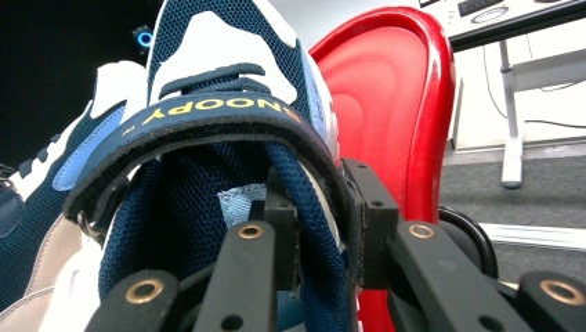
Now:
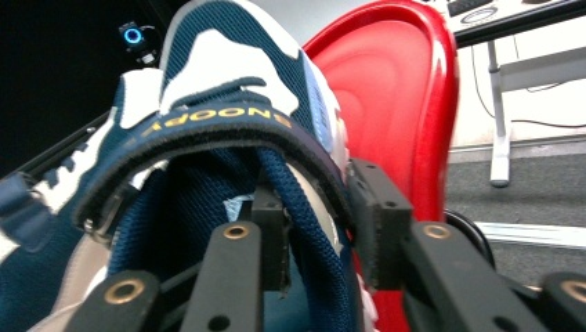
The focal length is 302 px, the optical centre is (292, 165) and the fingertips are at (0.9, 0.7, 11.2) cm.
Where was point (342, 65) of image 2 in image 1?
[344, 70]
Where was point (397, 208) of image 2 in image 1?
[383, 207]
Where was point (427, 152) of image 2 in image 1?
[422, 153]
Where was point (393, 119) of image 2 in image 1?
[391, 122]
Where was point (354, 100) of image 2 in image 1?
[355, 103]
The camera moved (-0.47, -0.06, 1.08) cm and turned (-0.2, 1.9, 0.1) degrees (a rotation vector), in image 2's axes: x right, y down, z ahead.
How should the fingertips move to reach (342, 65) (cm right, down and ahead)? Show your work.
Match in image 1: (344, 70)
Lens distortion: small
Corrected for the turn = (344, 70) rotated by (0.2, -1.9, -0.1) degrees = (334, 69)
Parallax in x = 334 - 342 = -8 px, too small to triangulate
Estimated depth ~ 23.0 cm
Right of the camera = (x - centre x) * depth / focal length = (342 - 292) * 23.0 / 302 = 3.8 cm
Down from the camera = (y - centre y) * depth / focal length = (65 - 165) * 23.0 / 302 = -7.6 cm
Offset = (right, down, depth) - fingertips = (3.8, -7.6, 23.0) - (0.9, 0.7, 11.2) = (2.9, -8.3, 11.8) cm
Would closing now pinch that exact spot? no
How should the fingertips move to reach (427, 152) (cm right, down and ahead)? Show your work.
Match in image 1: (422, 153)
Lens distortion: small
Corrected for the turn = (422, 153) rotated by (0.2, -1.9, -0.1) degrees = (410, 152)
Parallax in x = 410 - 427 = -17 px
Pixels from centre = 410 - 292 = 118 px
Depth = (focal length * move right - pixels from centre * move ahead) / parallax = (302 * (-0.47) - 118 * 1.08) / (-17) = (-141.94 - 127.44) / (-17) = -269.38 / (-17) = 15.8 cm
Right of the camera = (x - centre x) * depth / focal length = (427 - 292) * 15.8 / 302 = 7.1 cm
Down from the camera = (y - centre y) * depth / focal length = (152 - 165) * 15.8 / 302 = -0.7 cm
Offset = (right, down, depth) - fingertips = (7.1, -0.7, 15.8) - (0.9, 0.7, 11.2) = (6.2, -1.4, 4.6) cm
Would closing now pinch that exact spot? no
